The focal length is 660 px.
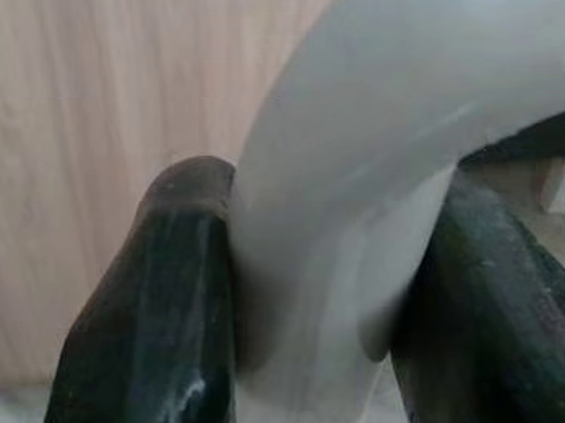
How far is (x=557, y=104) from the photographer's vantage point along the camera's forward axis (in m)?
0.066

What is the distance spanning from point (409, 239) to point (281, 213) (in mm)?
13

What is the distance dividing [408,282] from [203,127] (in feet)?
1.711

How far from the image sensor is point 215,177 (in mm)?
80

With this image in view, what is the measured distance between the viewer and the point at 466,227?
71 mm

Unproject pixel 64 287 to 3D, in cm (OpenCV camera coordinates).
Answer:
(-23.2, 8.1, 68.5)

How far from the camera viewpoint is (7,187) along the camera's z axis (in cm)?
57.6

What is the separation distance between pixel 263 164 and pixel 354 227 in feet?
0.035

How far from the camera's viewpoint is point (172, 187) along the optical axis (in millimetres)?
77

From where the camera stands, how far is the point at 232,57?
541mm

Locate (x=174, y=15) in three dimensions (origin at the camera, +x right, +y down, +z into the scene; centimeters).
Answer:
(-8.4, -15.4, 50.2)

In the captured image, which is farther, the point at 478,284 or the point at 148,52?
the point at 148,52

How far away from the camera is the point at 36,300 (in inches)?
27.13

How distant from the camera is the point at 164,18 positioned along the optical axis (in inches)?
19.76

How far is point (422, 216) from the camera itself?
66 millimetres

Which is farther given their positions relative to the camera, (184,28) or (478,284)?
(184,28)

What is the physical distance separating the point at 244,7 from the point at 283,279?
47.4cm

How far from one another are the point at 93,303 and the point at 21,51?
1.593 feet

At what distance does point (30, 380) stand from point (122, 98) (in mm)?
423

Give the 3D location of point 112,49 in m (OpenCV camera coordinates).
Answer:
(-0.135, -0.130, 0.508)
